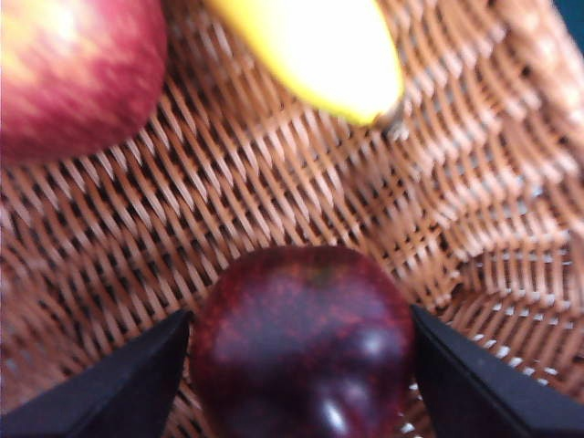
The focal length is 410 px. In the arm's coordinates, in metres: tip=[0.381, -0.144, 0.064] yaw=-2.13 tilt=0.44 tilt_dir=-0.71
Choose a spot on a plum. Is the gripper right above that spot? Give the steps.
Plum: pixel (301, 347)
Where the gripper would land: (302, 319)
Gap right in the picture ≈ -0.002 m
Gap up in the picture ≈ -0.001 m
Picture right, in the arm's axes = (cos(yaw), sin(yaw)) = (cos(-2.13), sin(-2.13)) = (-0.531, -0.848)
Picture up, in the arm's axes = (-sin(yaw), cos(yaw)) = (0.848, -0.531)
Move = gap right × picture right + gap up × picture up = -0.002 × (-0.531, -0.848) + (-0.001) × (0.848, -0.531) = (0.000, 0.002) m
New position = tip + move = (0.381, -0.144) + (0.000, 0.002) = (0.381, -0.142) m
Length of the move = √(0.000² + 0.002²) = 0.002 m
Lined up (within 0.02 m)? 0.002 < 0.02, so yes
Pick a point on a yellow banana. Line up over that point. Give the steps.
Yellow banana: pixel (319, 50)
Where the gripper would land: (302, 319)
Gap right in the picture ≈ 0.005 m
Gap up in the picture ≈ 0.075 m
Picture right, in the arm's axes = (cos(yaw), sin(yaw)) = (cos(-2.13), sin(-2.13)) = (-0.531, -0.848)
Picture up, in the arm's axes = (-sin(yaw), cos(yaw)) = (0.848, -0.531)
Move = gap right × picture right + gap up × picture up = 0.005 × (-0.531, -0.848) + 0.075 × (0.848, -0.531) = (0.061, -0.044) m
New position = tip + move = (0.381, -0.144) + (0.061, -0.044) = (0.442, -0.188) m
Length of the move = √(0.061² + (-0.044)²) = 0.075 m
Already lined up (within 0.02 m)? 0.075 ≥ 0.02, so no
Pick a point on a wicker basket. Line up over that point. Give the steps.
Wicker basket: pixel (275, 192)
Where the gripper would land: (302, 319)
Gap right in the picture ≈ -0.007 m
Gap up in the picture ≈ 0.042 m
Picture right, in the arm's axes = (cos(yaw), sin(yaw)) = (cos(-2.13), sin(-2.13)) = (-0.531, -0.848)
Picture up, in the arm's axes = (-sin(yaw), cos(yaw)) = (0.848, -0.531)
Move = gap right × picture right + gap up × picture up = -0.007 × (-0.531, -0.848) + 0.042 × (0.848, -0.531) = (0.039, -0.016) m
New position = tip + move = (0.381, -0.144) + (0.039, -0.016) = (0.420, -0.160) m
Length of the move = √(0.039² + (-0.016)²) = 0.042 m
Already lined up (within 0.02 m)? 0.042 ≥ 0.02, so no
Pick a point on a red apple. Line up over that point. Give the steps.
Red apple: pixel (74, 74)
Where the gripper would land: (302, 319)
Gap right in the picture ≈ -0.050 m
Gap up in the picture ≈ 0.057 m
Picture right, in the arm's axes = (cos(yaw), sin(yaw)) = (cos(-2.13), sin(-2.13)) = (-0.531, -0.848)
Picture up, in the arm's axes = (-sin(yaw), cos(yaw)) = (0.848, -0.531)
Move = gap right × picture right + gap up × picture up = -0.050 × (-0.531, -0.848) + 0.057 × (0.848, -0.531) = (0.075, 0.012) m
New position = tip + move = (0.381, -0.144) + (0.075, 0.012) = (0.456, -0.132) m
Length of the move = √(0.075² + 0.012²) = 0.076 m
Already lined up (within 0.02 m)? 0.076 ≥ 0.02, so no
